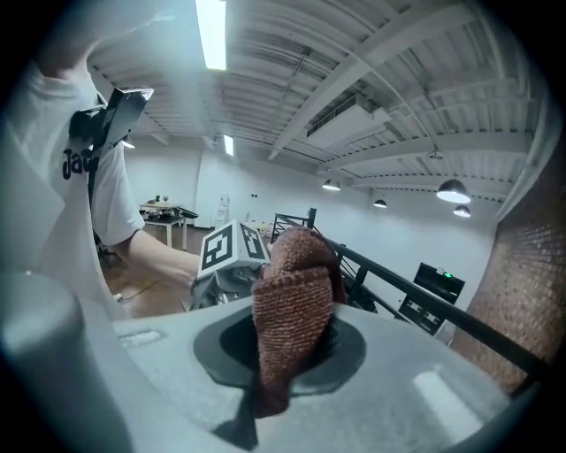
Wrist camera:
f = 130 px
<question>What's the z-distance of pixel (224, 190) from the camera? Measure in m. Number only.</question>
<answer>4.16</answer>
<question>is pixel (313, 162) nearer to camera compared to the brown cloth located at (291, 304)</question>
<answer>No.</answer>
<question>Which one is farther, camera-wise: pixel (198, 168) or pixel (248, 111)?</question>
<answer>pixel (198, 168)</answer>
